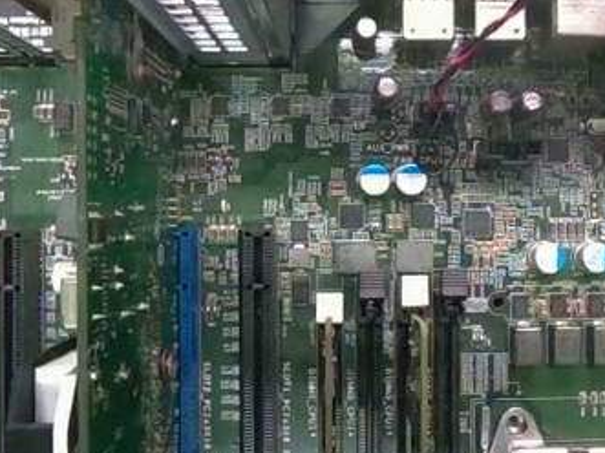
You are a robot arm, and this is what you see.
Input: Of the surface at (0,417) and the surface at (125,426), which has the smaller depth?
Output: The surface at (125,426).
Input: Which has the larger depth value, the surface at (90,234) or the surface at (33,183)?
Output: The surface at (33,183).
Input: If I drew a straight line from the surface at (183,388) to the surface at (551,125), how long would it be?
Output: 11.7 cm.
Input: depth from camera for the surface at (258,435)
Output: 19.1 cm.
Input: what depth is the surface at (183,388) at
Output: 18.7 cm.
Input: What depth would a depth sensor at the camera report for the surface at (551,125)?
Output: 18.8 cm.
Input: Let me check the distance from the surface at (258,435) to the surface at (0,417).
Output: 6.4 cm.
